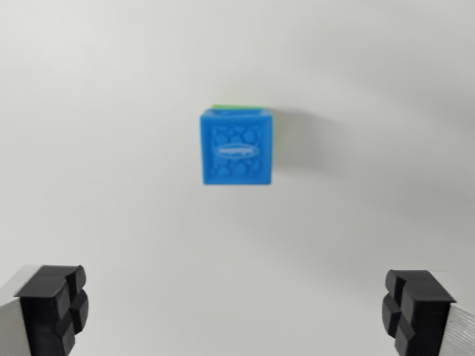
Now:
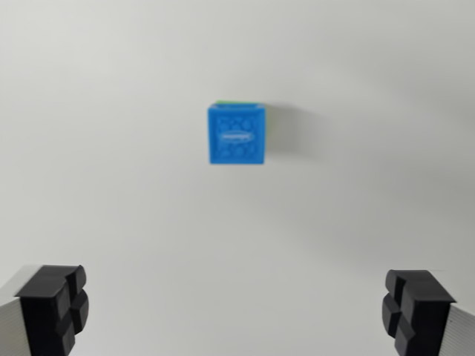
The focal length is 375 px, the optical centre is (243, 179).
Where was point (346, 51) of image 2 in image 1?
[369, 45]
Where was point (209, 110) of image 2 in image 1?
[203, 117]
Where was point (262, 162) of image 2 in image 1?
[268, 183]
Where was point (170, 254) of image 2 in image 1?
[159, 287]
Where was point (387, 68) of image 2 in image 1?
[417, 65]
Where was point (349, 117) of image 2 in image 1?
[372, 124]
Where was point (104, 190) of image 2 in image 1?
[80, 212]
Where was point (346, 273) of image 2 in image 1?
[368, 308]
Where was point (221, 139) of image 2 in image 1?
[218, 154]
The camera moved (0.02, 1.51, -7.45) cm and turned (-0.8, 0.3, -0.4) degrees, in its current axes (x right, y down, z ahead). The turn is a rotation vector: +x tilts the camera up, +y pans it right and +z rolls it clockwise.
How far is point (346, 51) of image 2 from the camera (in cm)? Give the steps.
In image 1: (369, 45)
Lens distortion: small
Without the rotation = (369, 45) rotated by (0.8, -0.3, 0.4) degrees = (368, 40)
Shift in x = 368 − 346 = 22 px
Pixels from centre = 368 − 243 = 125 px
Depth = (focal length × move right − pixels from centre × move ahead) ÷ shift = (375 × 0.02 − 125 × (-7.45)) ÷ 22 = (7.5 − (-931.25)) ÷ 22 = 938.75 ÷ 22 = 42.7 cm
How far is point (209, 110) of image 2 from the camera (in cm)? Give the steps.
In image 1: (203, 117)
Lens distortion: small
Without the rotation = (203, 117) rotated by (0.8, -0.3, 0.4) degrees = (201, 111)
Shift in x = 201 − 209 = -8 px, too small to triangulate
Depth ≈ 34.5 cm
